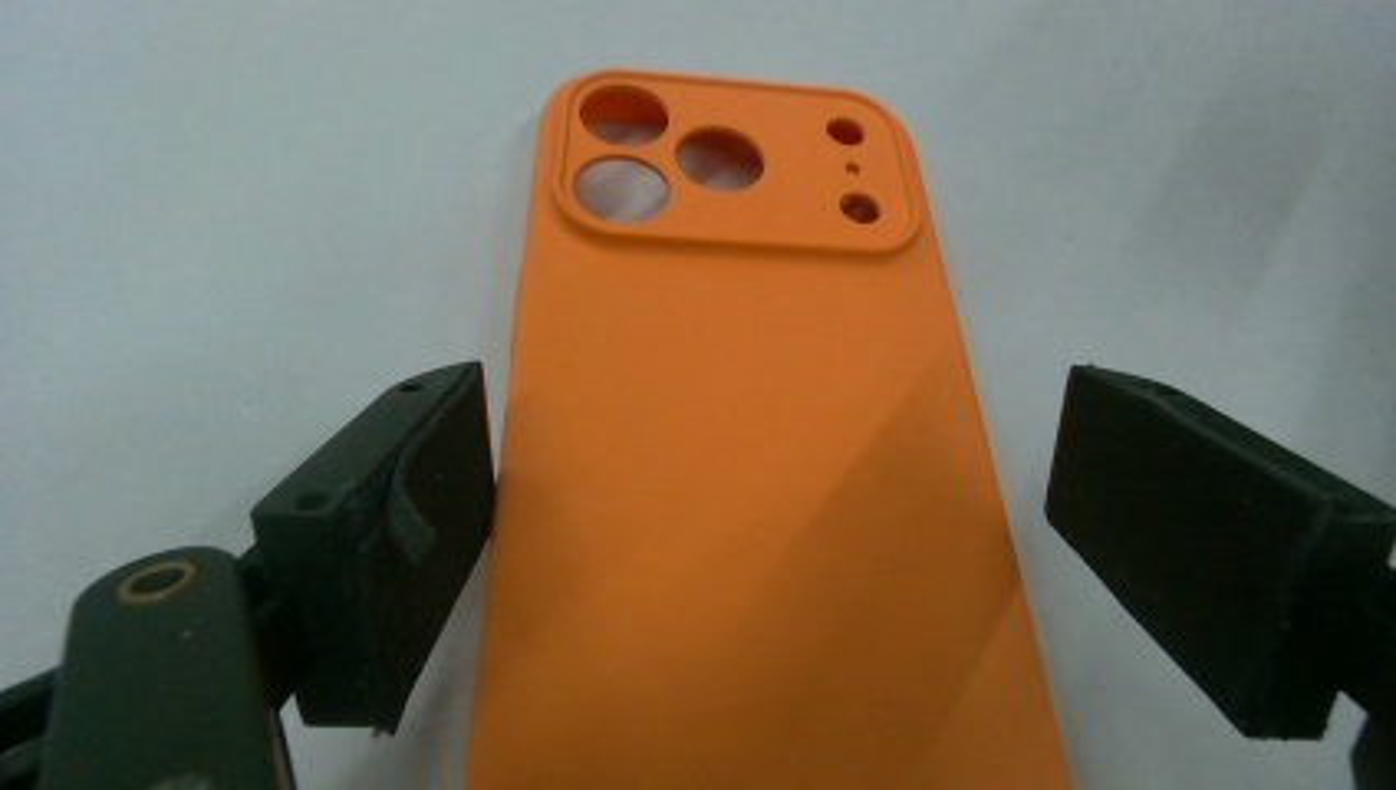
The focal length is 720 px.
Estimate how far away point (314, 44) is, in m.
0.156
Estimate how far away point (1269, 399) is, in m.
0.138
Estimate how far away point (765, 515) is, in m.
0.089
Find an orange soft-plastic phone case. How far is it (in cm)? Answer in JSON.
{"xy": [758, 630], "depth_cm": 8.3}
